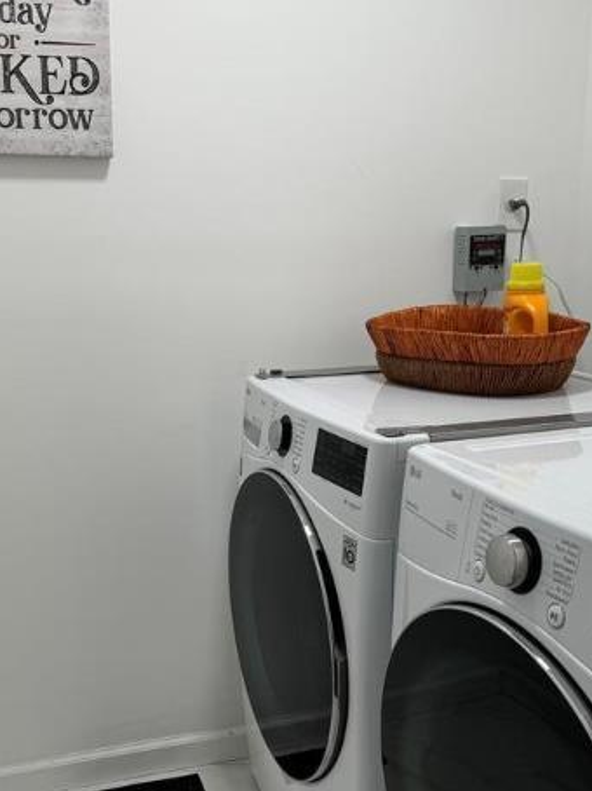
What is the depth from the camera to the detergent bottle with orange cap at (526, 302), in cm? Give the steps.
Edge pixels: (526, 261), (526, 335)
True span across the view: about 14.4 cm
Span in pixels = 335 - 261 = 74 px
Focal length: about 890 px
Depth = focal length * true span / span in pixels = 890 * 14.4 / 74 = 173.2 cm
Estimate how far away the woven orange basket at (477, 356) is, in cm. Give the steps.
Edge pixels: (365, 328), (585, 341)
True span across the view: about 39.1 cm
Span in pixels = sqrt((585 - 365)^2 + (341 - 328)^2) = 220 px
Depth = focal length * true span / span in pixels = 890 * 39.1 / 220 = 158.2 cm
